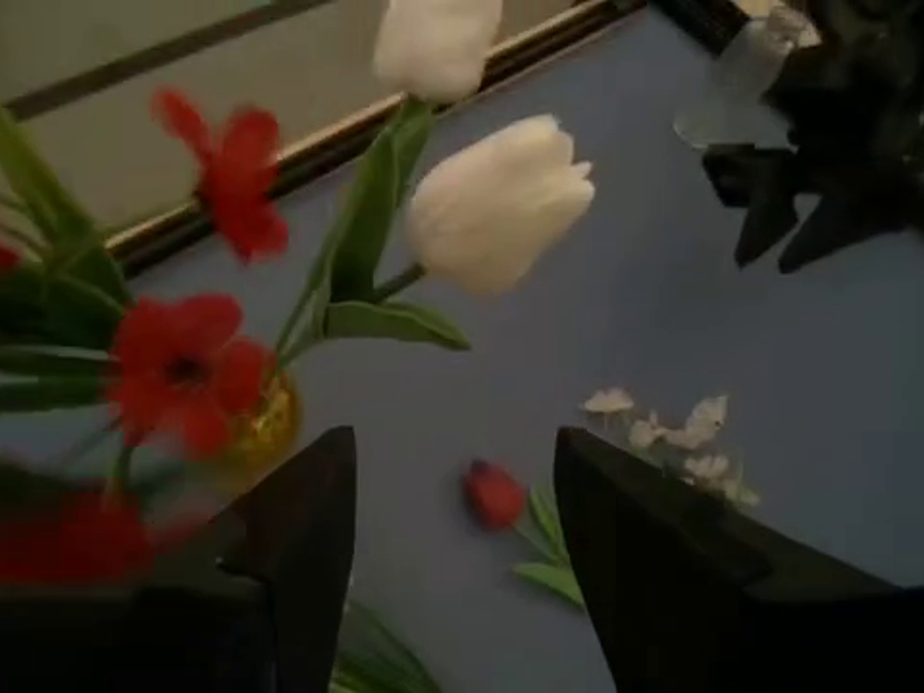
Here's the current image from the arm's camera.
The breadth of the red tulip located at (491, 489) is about 4.5 cm.
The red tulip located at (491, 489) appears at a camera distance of 41.4 cm.
